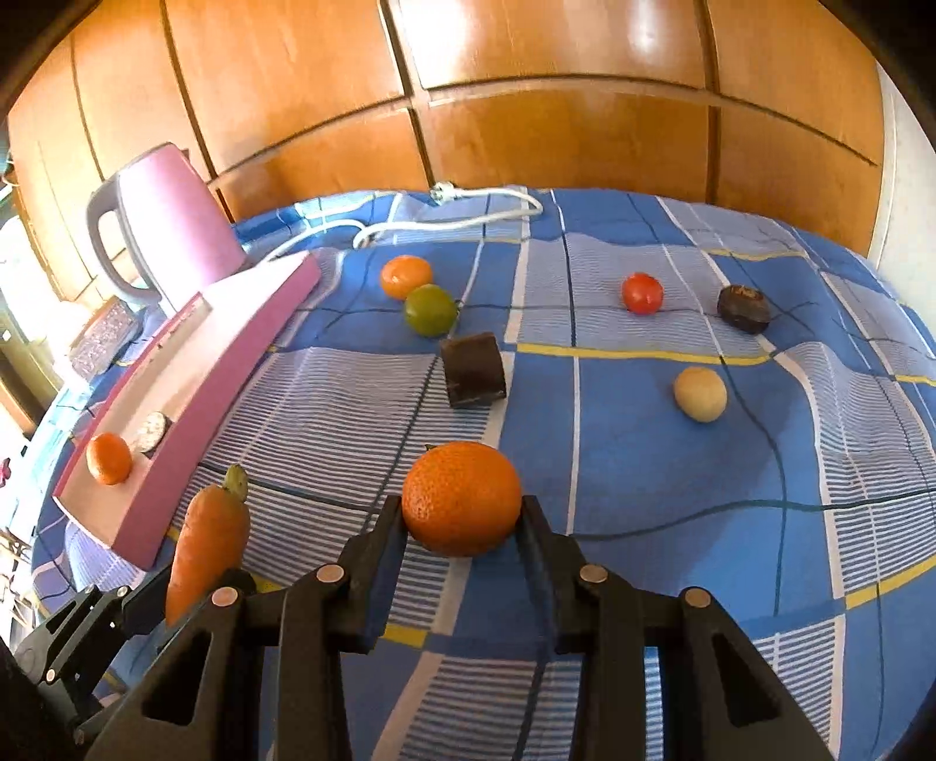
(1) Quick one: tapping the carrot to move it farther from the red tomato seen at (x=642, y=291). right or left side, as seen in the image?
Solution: right
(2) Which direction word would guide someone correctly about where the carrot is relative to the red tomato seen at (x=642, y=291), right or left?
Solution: left
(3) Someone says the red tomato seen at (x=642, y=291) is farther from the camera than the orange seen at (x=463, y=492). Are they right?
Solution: yes
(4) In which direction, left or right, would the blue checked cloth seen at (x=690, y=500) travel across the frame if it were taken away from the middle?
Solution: right
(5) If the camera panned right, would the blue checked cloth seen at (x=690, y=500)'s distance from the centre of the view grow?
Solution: no
